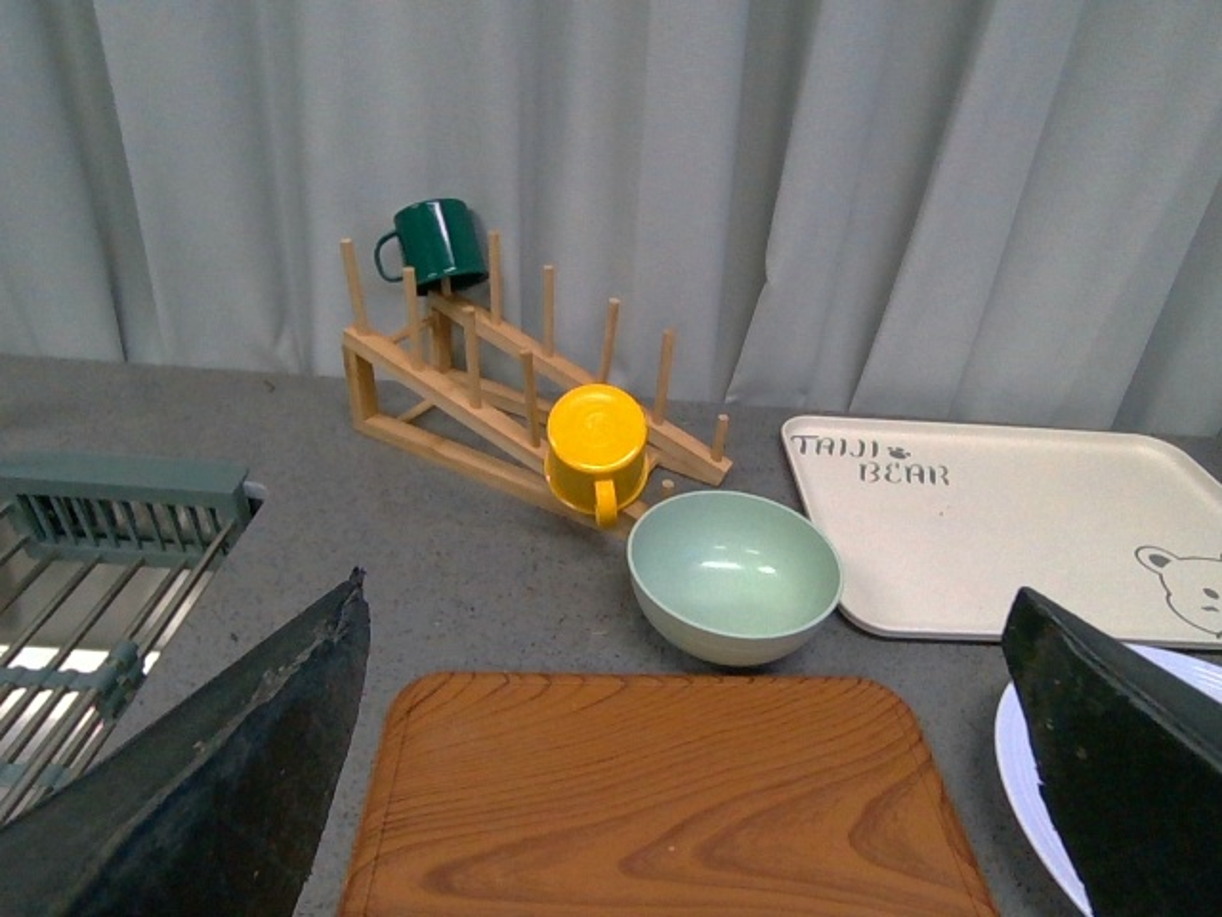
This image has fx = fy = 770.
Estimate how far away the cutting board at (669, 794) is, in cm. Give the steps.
Real span: about 30.2 cm
Edges: (369, 794), (946, 794)
Apparent span = 946 - 369 = 577 px
Depth = focal length * real span / apparent span = 770 * 30.2 / 577 = 40.3 cm
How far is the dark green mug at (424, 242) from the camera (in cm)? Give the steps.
Real span: about 7.1 cm
Edges: (414, 205), (436, 286)
Apparent span = sqrt((436 - 414)^2 + (286 - 205)^2) = 84 px
Depth = focal length * real span / apparent span = 770 * 7.1 / 84 = 65.1 cm
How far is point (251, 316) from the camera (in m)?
0.739
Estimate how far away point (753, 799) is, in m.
0.394
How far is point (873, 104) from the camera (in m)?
0.609
